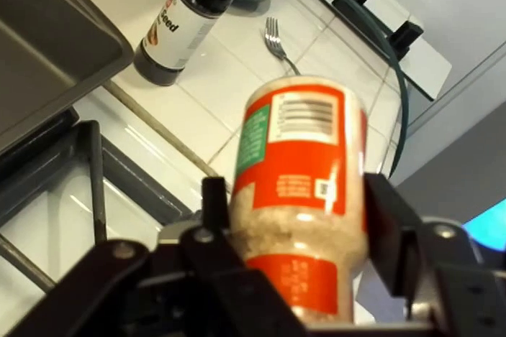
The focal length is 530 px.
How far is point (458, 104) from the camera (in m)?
1.02
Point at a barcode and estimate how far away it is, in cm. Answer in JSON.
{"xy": [305, 118], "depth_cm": 15.7}
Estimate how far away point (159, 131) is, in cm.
43.6
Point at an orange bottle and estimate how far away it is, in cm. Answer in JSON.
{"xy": [301, 202], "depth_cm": 13.9}
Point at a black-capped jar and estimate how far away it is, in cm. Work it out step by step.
Location: (183, 24)
Edges: (163, 5), (206, 35)
Size in pixels = √((206 - 163)² + (35 - 5)²) = 52 px
True size ≈ 4.1 cm
Distance from the camera = focal length · true size / size in pixels = 530 · 4.1 / 52 = 41.8 cm
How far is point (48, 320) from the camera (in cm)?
9.4
